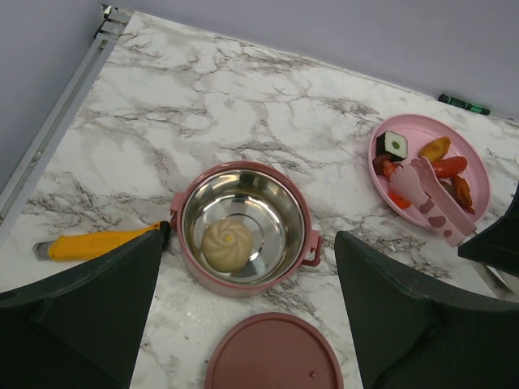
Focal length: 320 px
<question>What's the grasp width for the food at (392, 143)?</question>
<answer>Around 0.049 m.</answer>
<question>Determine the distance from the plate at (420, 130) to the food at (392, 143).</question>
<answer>Around 0.092 m.</answer>
